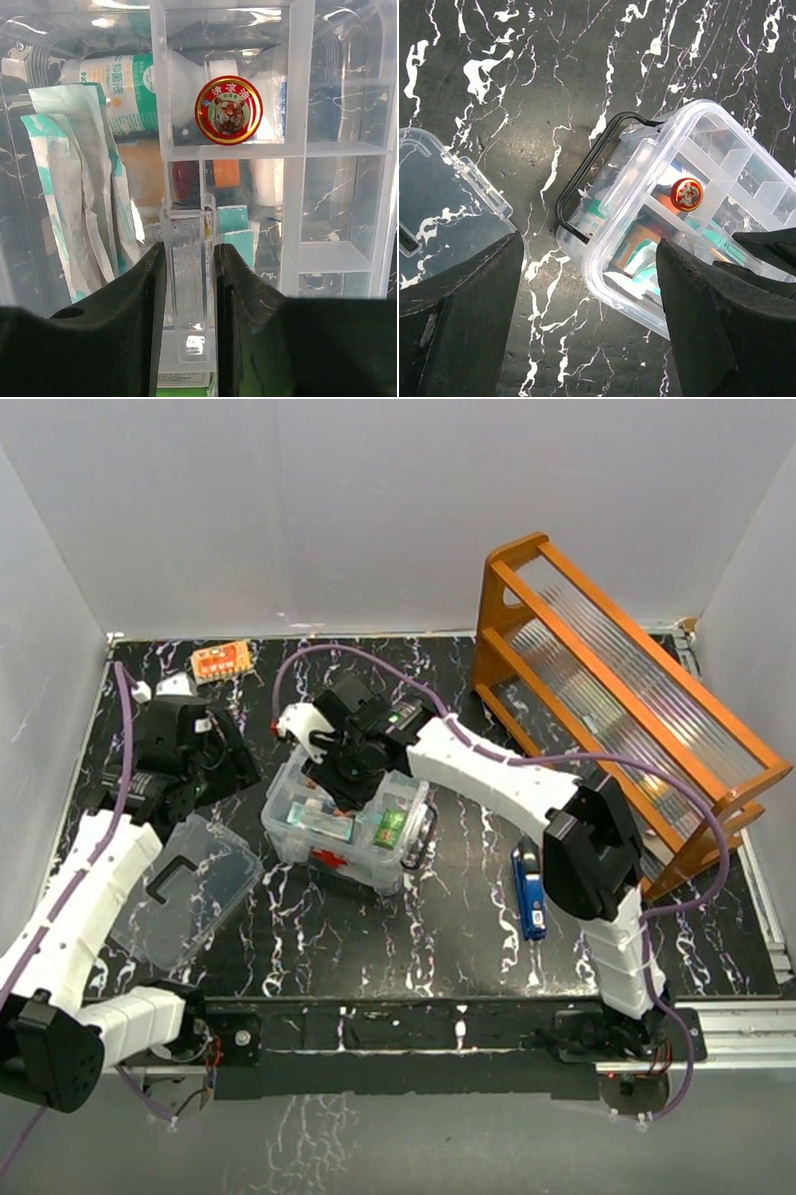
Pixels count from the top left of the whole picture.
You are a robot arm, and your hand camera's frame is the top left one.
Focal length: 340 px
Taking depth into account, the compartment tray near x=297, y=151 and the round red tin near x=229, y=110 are three centimetres apart.
